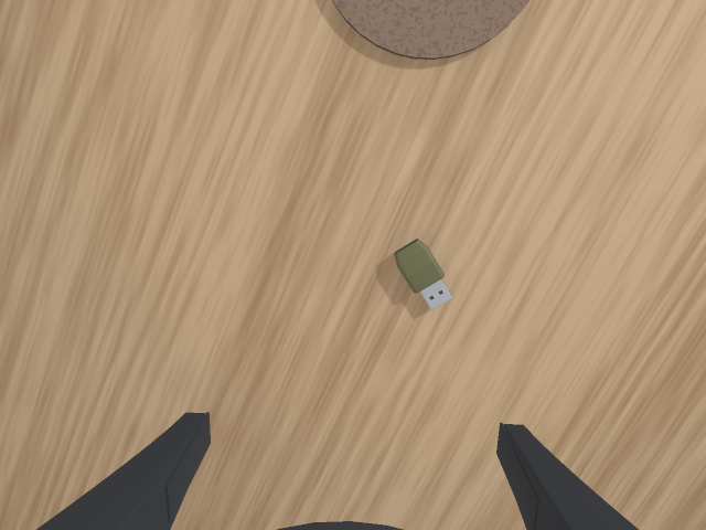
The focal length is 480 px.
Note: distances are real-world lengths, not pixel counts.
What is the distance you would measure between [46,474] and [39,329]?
0.296 feet

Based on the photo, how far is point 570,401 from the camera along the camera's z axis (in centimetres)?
25.8

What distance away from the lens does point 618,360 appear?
9.90 inches

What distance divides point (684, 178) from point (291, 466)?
25.1 centimetres

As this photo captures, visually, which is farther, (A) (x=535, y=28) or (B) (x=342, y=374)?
(B) (x=342, y=374)

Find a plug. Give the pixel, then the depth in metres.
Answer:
[423, 273], 0.237 metres

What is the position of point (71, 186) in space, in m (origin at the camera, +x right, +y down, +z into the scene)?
(-0.142, -0.040, 0.244)

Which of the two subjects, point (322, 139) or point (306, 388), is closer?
point (322, 139)

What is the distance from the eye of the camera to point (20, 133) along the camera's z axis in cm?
23.9

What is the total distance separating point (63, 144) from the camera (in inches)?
9.44

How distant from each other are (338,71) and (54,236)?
16.8cm

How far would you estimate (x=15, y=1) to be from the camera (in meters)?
0.226

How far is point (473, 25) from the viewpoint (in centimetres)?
21.5

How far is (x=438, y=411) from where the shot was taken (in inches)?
10.34

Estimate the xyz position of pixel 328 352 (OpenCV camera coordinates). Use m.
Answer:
(-0.013, 0.047, 0.258)

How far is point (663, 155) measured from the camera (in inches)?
8.97

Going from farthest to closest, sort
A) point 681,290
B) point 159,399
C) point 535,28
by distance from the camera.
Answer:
point 159,399, point 681,290, point 535,28

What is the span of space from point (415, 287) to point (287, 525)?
0.536ft
